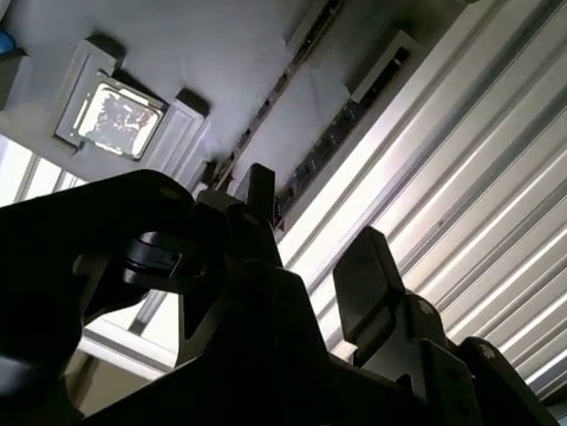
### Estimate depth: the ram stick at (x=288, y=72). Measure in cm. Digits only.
22.6

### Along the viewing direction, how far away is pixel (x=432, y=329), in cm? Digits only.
10.9

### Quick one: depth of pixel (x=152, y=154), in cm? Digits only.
24.6

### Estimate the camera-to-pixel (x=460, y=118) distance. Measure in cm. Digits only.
24.2

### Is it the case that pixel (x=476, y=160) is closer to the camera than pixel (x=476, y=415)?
No.

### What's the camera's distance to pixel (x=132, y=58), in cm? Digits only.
23.0

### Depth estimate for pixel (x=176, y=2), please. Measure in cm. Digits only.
21.8

